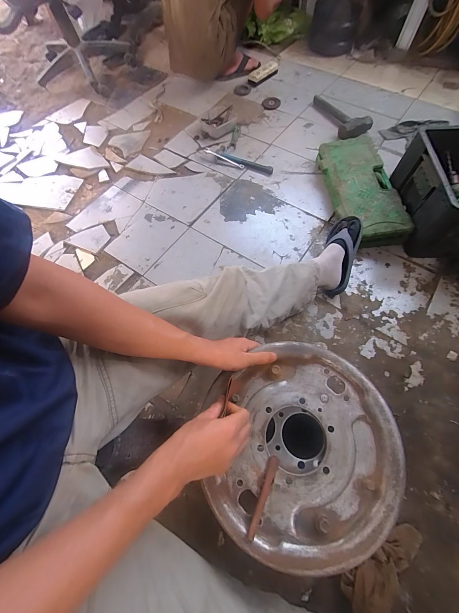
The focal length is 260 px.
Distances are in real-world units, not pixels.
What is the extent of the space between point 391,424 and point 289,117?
1.351 metres

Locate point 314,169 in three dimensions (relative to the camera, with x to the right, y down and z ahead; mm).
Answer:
(347, -555, 1046)

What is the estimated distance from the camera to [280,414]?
43.4 centimetres

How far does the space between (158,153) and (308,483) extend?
1.282m

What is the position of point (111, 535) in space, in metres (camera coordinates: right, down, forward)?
(-0.108, 0.208, 0.234)

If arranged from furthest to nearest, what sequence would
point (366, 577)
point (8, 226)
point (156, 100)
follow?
point (156, 100) > point (366, 577) > point (8, 226)

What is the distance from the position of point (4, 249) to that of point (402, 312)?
90.5cm

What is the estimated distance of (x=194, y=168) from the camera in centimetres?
110.4

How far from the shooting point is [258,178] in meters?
1.052

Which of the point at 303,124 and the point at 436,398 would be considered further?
the point at 303,124

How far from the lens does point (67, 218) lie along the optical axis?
0.979 m

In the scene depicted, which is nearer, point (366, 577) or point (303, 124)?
point (366, 577)

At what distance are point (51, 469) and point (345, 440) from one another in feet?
1.247

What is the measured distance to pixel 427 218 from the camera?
2.442 feet

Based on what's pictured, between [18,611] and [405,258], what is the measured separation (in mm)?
1065

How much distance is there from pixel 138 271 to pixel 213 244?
0.275 meters

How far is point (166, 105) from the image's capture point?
131.9 centimetres

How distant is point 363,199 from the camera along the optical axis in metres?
0.872

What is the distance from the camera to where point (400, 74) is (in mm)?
1314

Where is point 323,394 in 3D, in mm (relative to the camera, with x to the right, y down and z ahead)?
(154, 145, 422)

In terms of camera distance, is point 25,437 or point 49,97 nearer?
point 25,437

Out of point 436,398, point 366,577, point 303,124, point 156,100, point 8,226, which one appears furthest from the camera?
point 156,100

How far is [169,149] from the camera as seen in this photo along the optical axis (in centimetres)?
114.8
